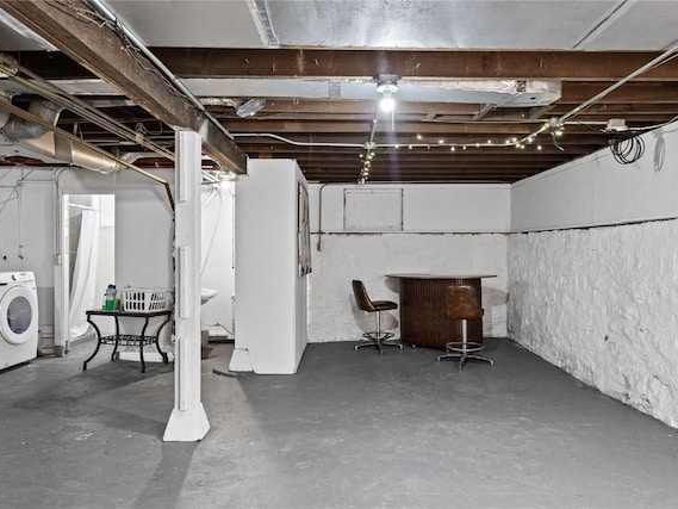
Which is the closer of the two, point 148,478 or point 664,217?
point 148,478

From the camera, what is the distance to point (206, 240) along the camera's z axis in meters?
6.69

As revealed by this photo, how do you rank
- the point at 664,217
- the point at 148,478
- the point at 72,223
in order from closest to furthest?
the point at 148,478
the point at 664,217
the point at 72,223

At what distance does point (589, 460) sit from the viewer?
274 cm

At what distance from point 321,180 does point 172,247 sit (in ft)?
7.16

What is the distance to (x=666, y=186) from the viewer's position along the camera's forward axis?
3343mm

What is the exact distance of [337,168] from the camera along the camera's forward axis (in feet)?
18.1

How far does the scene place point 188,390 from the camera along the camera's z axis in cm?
311

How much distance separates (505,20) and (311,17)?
75 cm

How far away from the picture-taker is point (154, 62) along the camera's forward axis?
2327 millimetres

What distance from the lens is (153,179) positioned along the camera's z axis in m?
4.98

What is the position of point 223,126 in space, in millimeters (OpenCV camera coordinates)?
(-908, -1002, 3751)

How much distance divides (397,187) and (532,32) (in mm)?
4675

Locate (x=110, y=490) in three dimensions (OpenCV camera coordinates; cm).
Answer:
(-117, 120, 244)

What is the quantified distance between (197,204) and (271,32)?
1.52 m

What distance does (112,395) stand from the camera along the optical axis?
405cm

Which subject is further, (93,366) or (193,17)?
(93,366)

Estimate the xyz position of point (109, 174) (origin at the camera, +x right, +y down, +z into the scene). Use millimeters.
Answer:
(-2666, -926, 5550)

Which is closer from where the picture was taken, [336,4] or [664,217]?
[336,4]

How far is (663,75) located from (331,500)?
9.14 feet

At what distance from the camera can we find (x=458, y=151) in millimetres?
4674

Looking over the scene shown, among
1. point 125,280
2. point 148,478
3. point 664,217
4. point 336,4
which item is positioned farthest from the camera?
point 125,280

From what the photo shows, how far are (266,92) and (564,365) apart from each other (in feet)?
13.2
